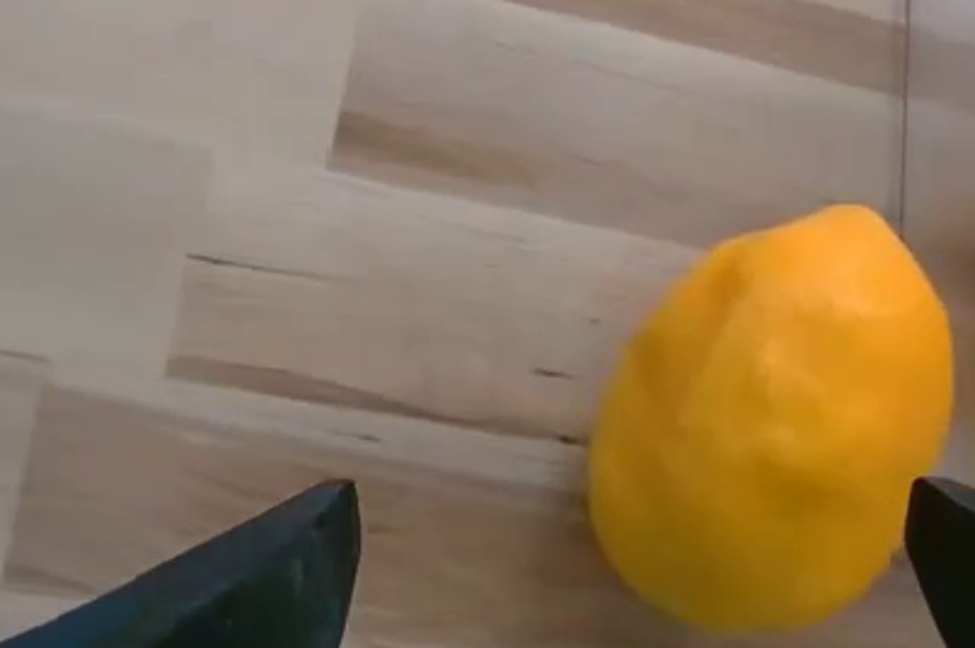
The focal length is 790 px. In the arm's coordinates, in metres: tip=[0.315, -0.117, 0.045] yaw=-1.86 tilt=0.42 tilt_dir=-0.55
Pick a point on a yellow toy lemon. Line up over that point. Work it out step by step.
Yellow toy lemon: pixel (780, 397)
Going straight down, the gripper lands at: (618, 496)
Gap right in the image ≈ 0.023 m
Gap up in the image ≈ 0.017 m
Image right, in the arm's axes = (cos(yaw), sin(yaw)) = (cos(-1.86), sin(-1.86)) = (-0.285, -0.958)
Image up, in the arm's axes = (-sin(yaw), cos(yaw)) = (0.958, -0.285)
Move = gap right · image right + gap up · image up = 0.023 · (-0.285, -0.958) + 0.017 · (0.958, -0.285) = (0.010, -0.027) m
Target = tip + move = (0.315, -0.117) + (0.010, -0.027) = (0.325, -0.144) m
Distance to move = √(0.010² + (-0.027)²) = 0.029 m
Already lined up (within 0.02 m)? 0.029 ≥ 0.02, so no
